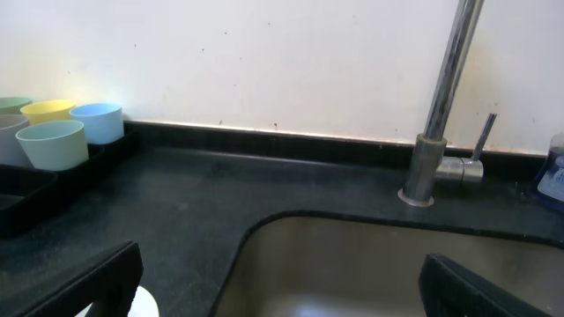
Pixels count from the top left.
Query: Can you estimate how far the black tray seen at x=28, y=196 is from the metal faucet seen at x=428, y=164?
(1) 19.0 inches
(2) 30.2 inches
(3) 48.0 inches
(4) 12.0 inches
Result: (1) 19.0 inches
